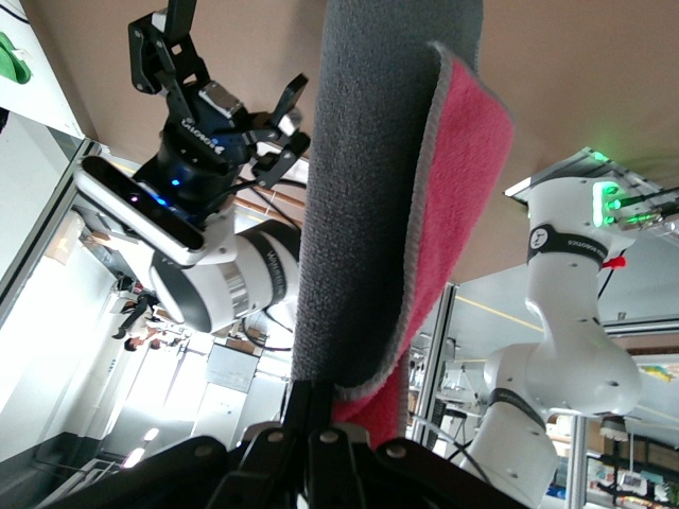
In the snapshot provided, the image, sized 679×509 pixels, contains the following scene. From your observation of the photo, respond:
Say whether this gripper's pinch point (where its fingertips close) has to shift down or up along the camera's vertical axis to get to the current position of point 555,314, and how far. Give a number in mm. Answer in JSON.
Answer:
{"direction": "down", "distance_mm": 32}

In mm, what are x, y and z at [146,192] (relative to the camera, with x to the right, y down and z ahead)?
(-180, -59, 377)

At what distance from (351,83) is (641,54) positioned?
1.697 ft

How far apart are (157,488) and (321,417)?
0.169ft

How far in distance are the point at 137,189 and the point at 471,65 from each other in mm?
315

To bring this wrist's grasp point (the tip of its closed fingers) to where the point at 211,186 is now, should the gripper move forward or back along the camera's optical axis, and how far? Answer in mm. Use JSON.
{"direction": "forward", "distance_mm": 230}

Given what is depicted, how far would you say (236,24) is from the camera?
0.61 meters

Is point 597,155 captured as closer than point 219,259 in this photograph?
No

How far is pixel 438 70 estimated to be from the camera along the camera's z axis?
0.15m

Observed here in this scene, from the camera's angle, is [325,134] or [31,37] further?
[31,37]

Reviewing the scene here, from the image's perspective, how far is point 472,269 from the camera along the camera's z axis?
48.81 inches

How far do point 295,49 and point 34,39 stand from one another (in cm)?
53.9

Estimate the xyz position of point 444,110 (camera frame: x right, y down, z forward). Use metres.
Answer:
(0.037, -0.053, 0.149)

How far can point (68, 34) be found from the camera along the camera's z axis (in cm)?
73.5

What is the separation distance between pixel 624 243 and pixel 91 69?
1053 mm

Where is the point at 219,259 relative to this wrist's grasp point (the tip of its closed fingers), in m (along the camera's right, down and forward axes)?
(-0.114, -0.057, 0.251)

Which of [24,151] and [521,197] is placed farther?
[24,151]

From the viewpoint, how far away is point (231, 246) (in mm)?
423

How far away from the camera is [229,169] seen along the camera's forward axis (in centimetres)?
39.8

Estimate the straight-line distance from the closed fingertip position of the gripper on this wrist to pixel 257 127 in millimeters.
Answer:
287

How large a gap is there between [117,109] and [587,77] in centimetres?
93.2

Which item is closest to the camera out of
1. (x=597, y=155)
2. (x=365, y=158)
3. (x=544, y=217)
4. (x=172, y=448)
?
(x=172, y=448)

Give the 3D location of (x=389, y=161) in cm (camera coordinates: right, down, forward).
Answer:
(1.8, -3.5, 15.3)

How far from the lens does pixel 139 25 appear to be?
35.2cm

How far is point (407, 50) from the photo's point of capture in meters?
0.15

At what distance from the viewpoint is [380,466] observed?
0.346ft

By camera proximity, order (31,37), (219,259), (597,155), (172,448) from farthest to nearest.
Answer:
(31,37) > (597,155) > (219,259) > (172,448)
